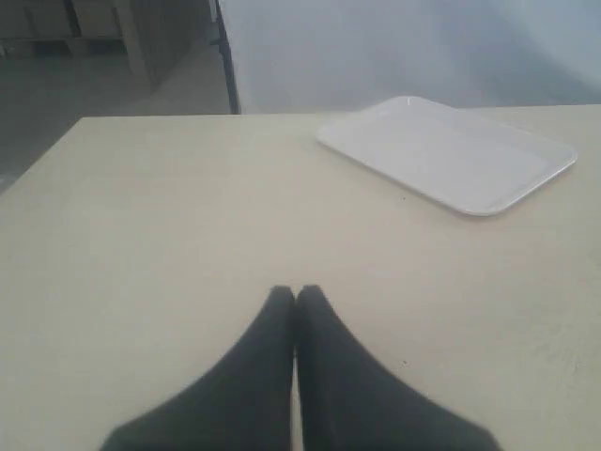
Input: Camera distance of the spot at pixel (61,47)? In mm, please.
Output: 3274
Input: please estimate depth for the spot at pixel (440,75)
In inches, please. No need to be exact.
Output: 32
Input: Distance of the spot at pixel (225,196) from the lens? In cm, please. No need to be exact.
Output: 49
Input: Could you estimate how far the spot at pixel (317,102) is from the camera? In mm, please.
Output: 893
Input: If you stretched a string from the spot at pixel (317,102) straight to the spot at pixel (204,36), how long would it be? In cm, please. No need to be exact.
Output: 299
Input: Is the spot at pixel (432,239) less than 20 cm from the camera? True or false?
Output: false
